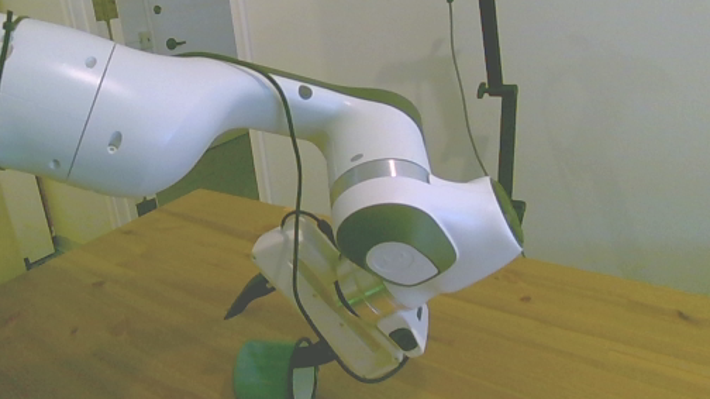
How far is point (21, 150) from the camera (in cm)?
35.8
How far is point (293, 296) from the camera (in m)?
0.604
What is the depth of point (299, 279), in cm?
59.3
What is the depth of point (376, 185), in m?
0.458
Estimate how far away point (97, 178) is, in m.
0.380
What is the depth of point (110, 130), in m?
0.363
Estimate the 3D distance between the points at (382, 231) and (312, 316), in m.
0.209
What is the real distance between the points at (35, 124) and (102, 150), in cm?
4.3
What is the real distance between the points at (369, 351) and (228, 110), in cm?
32.8
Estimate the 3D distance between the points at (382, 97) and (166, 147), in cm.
23.3
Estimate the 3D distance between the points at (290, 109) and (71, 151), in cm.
20.7
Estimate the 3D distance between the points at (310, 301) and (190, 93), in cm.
30.5
